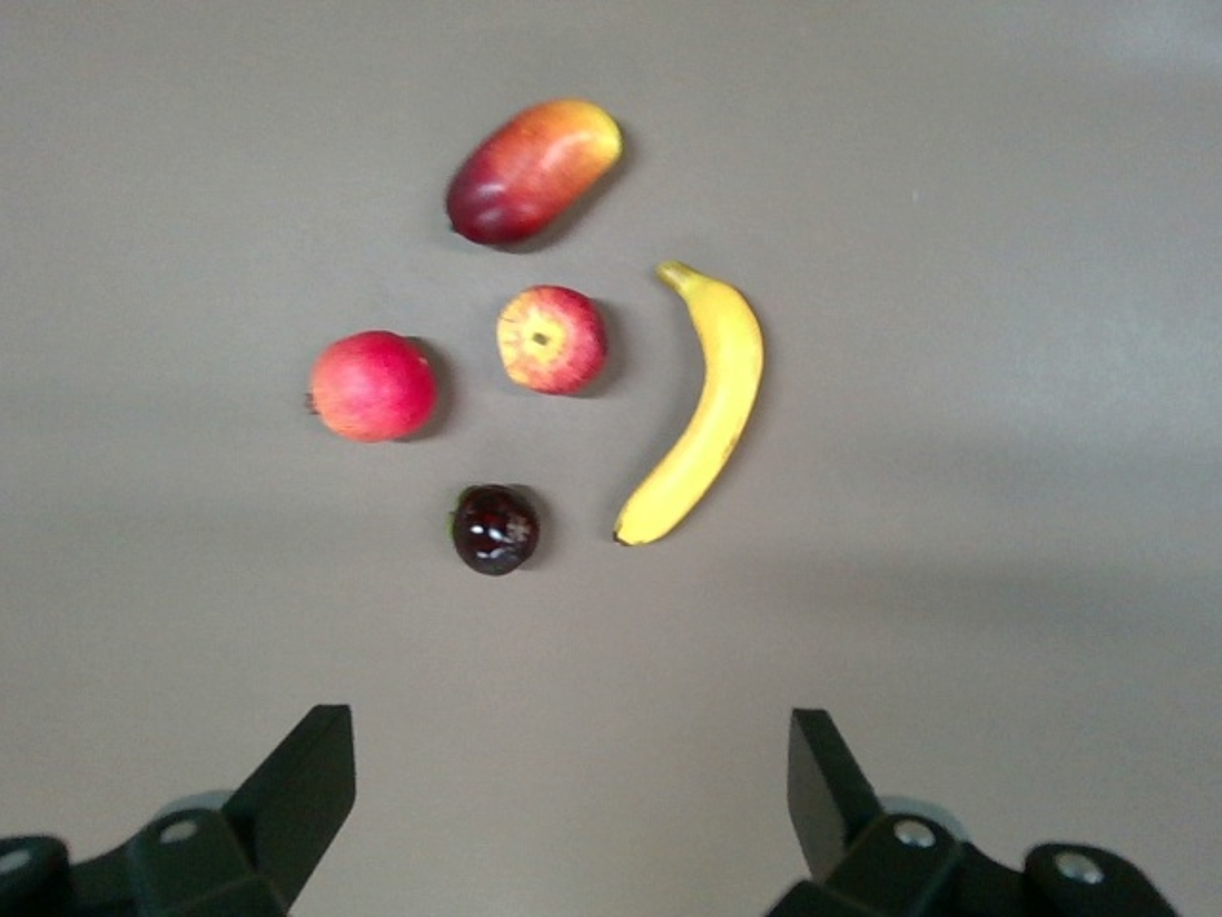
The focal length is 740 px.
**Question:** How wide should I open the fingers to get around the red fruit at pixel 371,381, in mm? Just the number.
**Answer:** 77

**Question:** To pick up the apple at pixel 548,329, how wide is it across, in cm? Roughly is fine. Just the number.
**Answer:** 7

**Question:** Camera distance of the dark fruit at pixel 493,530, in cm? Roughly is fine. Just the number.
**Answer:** 49

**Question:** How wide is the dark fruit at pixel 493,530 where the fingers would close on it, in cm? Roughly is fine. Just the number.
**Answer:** 6

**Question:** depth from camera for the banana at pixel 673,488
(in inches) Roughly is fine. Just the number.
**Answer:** 19

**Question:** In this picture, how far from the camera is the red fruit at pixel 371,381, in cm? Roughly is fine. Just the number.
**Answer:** 47

